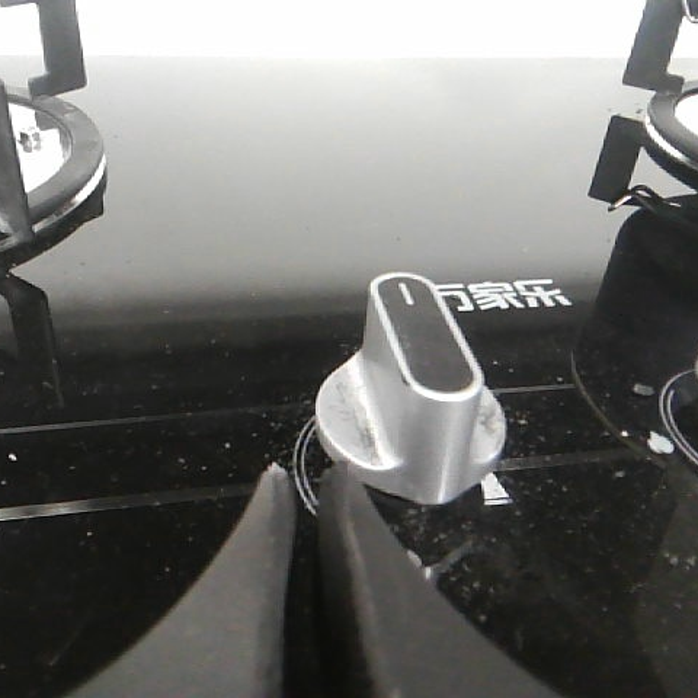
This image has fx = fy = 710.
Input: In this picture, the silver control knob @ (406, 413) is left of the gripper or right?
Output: right
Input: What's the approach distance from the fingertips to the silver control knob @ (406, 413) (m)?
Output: ~0.025 m
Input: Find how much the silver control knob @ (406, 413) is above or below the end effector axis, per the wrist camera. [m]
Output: 0.007 m up
